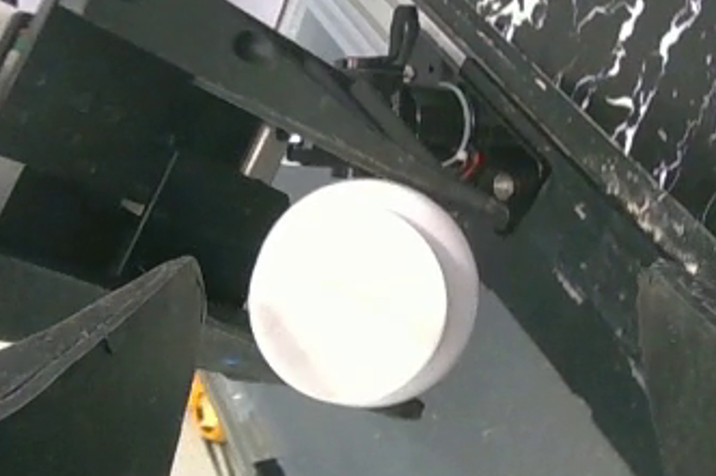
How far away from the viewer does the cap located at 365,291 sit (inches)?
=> Its depth is about 6.8 in.
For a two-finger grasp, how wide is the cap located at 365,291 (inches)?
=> 1.9 in or so.
